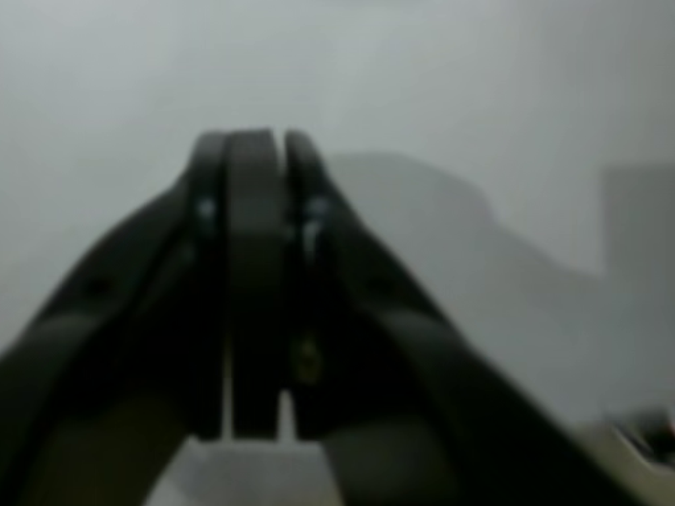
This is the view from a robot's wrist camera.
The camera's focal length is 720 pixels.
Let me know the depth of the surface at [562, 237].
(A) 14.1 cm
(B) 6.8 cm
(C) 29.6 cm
A
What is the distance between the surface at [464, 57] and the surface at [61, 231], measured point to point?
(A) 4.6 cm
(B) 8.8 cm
B
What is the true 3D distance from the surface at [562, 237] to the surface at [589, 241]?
0.5 cm
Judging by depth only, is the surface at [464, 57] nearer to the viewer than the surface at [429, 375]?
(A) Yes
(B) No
B
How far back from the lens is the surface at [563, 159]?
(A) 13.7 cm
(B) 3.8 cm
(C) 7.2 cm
A
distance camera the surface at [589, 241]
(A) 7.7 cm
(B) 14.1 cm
B
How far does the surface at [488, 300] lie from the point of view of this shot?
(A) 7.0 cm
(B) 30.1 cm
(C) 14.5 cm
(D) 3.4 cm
C
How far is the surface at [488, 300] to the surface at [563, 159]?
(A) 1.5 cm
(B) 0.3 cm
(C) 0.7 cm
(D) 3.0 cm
D
